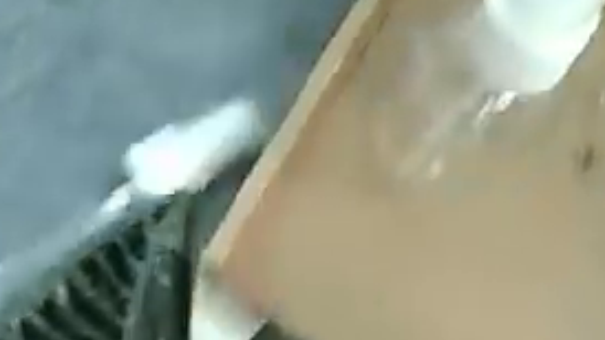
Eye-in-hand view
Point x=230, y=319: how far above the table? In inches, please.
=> 0.7 in
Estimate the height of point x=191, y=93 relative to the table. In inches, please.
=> 0.0 in
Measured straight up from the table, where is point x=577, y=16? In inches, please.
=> 5.1 in
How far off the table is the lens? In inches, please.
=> 12.0 in
